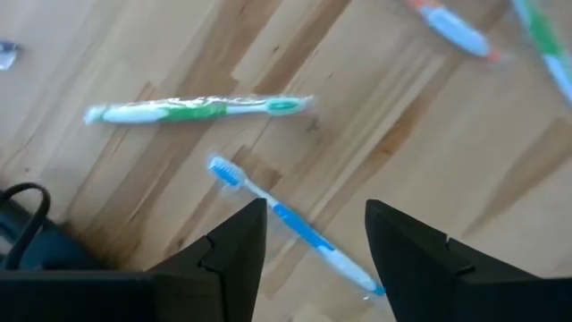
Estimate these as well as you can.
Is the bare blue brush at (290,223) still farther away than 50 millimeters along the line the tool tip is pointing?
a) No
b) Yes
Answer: b) Yes
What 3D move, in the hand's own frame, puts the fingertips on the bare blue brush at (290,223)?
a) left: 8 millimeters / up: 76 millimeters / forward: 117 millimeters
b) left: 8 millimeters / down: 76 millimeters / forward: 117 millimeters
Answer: b) left: 8 millimeters / down: 76 millimeters / forward: 117 millimeters
